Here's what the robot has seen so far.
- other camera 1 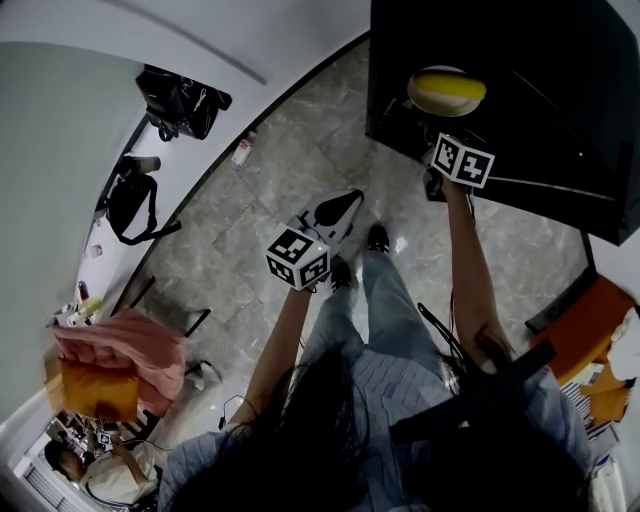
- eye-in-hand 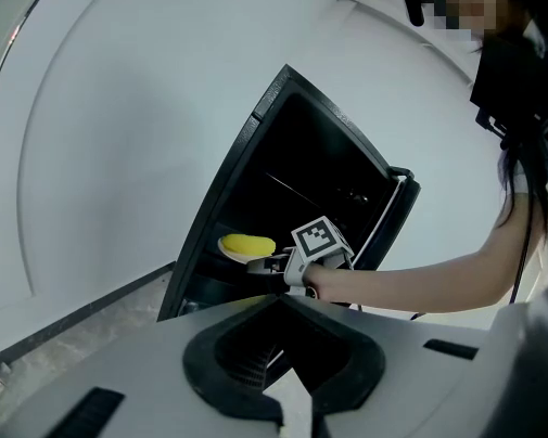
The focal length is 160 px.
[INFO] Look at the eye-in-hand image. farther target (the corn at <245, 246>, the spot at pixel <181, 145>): the spot at pixel <181, 145>
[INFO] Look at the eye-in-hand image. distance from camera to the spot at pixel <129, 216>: 514 mm
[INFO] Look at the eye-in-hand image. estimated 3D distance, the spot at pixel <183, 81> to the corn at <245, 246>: 568 mm
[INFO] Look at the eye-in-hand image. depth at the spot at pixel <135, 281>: 716 mm
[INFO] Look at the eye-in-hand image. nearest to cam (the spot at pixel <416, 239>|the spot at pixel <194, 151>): the spot at pixel <194, 151>
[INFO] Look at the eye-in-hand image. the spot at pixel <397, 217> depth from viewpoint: 336 mm
